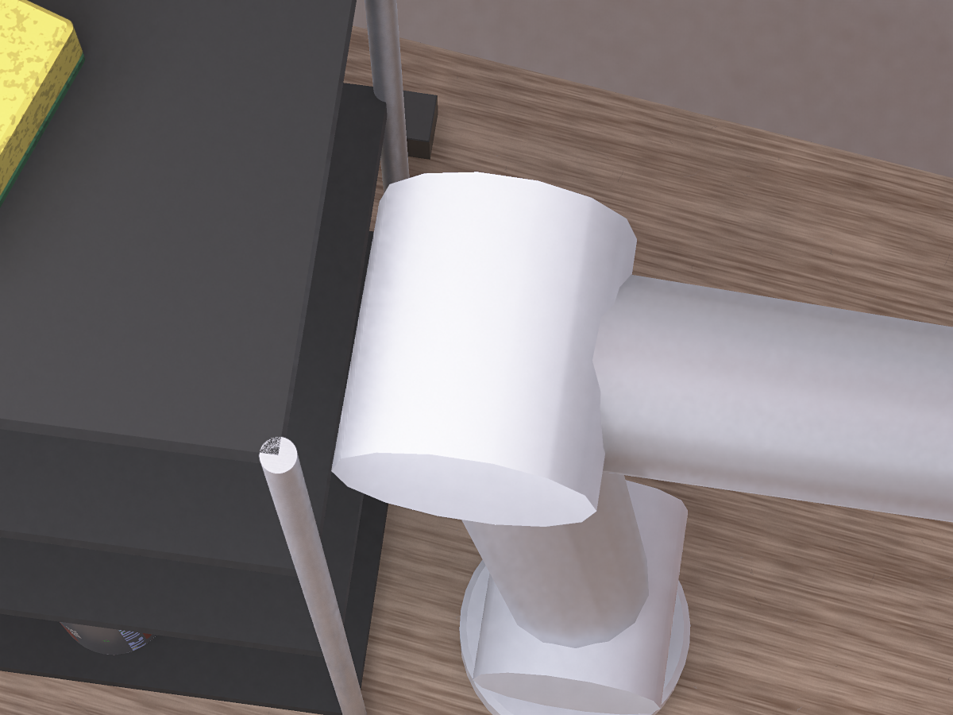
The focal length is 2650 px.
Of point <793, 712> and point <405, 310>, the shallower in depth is point <405, 310>.
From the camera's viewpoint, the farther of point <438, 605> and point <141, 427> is point <438, 605>.
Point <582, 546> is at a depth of 1192 mm.
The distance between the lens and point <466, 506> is 1033 mm.
